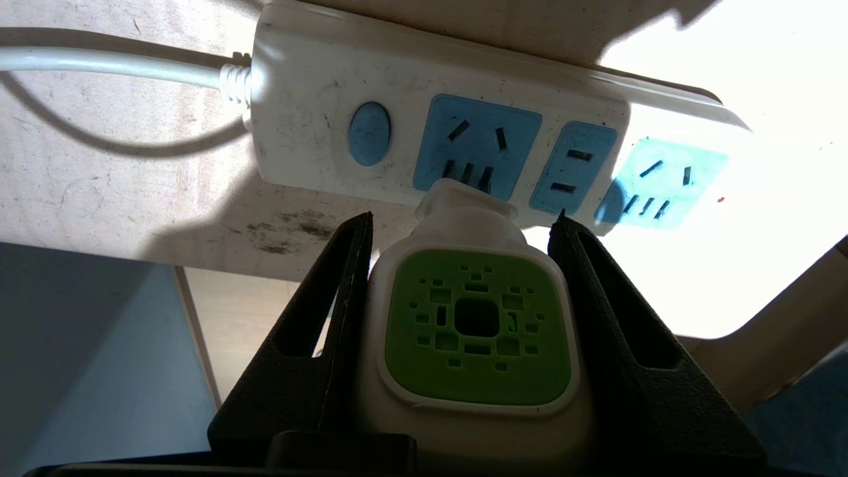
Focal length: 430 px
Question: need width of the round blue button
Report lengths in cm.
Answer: ~1.4 cm

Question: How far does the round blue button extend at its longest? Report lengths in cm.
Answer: ~2.1 cm

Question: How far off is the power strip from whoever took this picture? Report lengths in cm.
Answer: ~13.7 cm

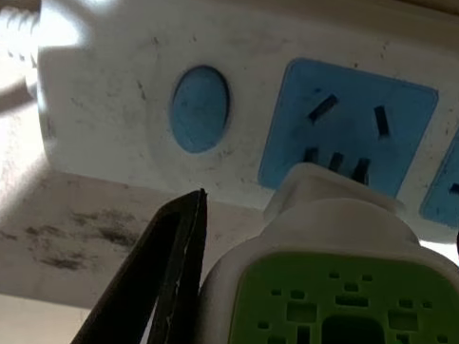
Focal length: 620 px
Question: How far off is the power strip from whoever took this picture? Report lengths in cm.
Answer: ~13.8 cm

